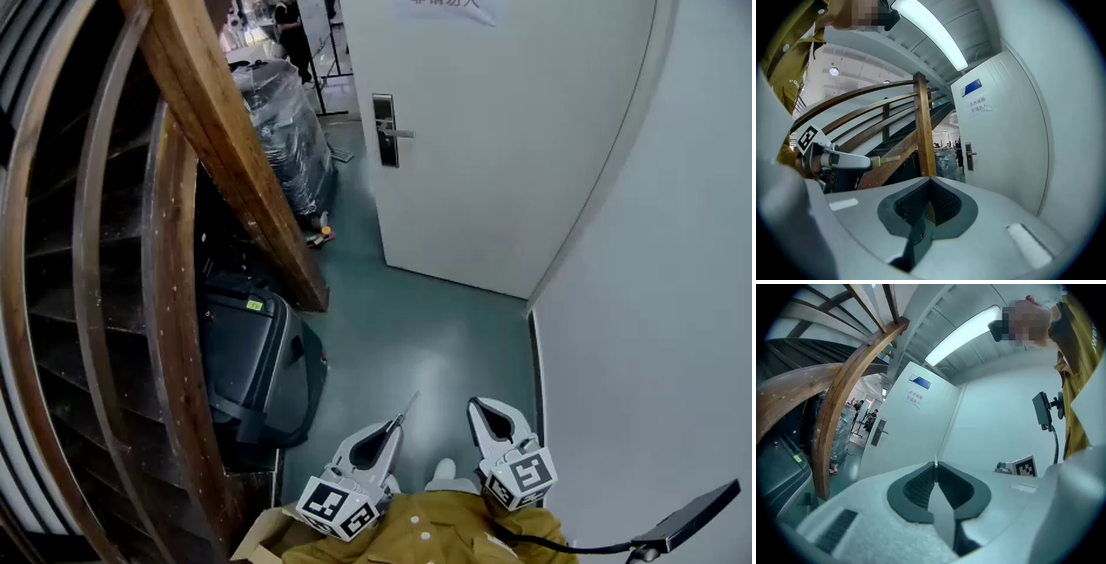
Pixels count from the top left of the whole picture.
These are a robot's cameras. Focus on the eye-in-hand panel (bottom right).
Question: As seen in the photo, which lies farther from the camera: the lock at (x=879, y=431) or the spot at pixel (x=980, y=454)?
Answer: The lock at (x=879, y=431).

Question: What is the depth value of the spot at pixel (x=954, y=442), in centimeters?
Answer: 97.0 centimeters.

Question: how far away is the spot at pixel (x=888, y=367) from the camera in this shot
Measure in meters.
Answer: 1.825 meters.

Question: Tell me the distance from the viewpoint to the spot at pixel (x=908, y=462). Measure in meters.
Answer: 0.961 meters.

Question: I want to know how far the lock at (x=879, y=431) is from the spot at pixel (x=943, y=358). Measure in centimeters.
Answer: 129.9 centimeters.

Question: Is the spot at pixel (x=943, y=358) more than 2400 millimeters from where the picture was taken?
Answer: No.

